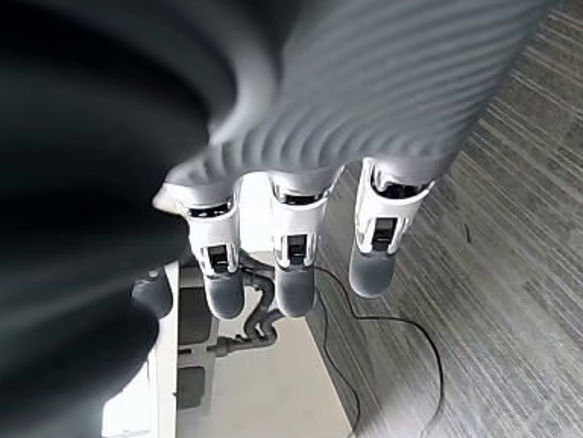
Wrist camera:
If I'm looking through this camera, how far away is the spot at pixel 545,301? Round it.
The depth is 0.79 m.
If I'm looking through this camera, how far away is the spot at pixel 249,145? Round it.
The depth is 0.09 m.
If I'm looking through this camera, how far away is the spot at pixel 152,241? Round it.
The depth is 0.07 m.
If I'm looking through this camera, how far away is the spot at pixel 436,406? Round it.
The depth is 1.00 m.
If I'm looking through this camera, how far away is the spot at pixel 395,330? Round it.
The depth is 1.14 m.
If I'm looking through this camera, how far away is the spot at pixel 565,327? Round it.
The depth is 0.75 m.
